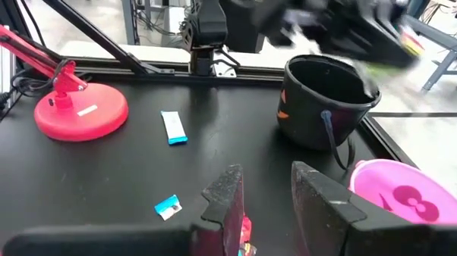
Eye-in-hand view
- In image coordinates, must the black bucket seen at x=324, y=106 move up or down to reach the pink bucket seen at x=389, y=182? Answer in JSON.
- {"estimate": "down"}
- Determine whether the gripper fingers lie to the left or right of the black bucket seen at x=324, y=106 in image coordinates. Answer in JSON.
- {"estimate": "left"}
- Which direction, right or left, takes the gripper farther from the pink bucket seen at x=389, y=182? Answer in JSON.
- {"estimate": "left"}
